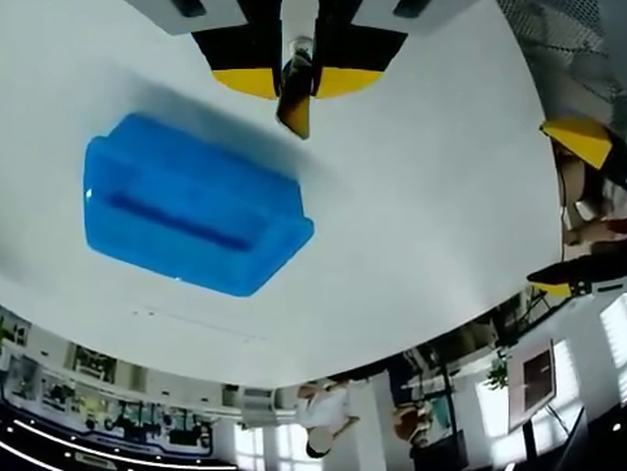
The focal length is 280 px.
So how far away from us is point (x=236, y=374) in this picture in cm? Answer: 78.2 centimeters
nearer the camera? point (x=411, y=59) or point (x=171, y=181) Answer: point (x=411, y=59)
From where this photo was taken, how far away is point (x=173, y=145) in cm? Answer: 16.4 centimeters
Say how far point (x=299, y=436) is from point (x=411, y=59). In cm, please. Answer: 583.2 centimeters
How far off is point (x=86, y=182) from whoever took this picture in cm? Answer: 13.6 centimeters
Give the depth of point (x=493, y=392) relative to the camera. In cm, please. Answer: 287.5 centimeters
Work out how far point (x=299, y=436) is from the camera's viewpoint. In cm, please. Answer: 433.2 centimeters
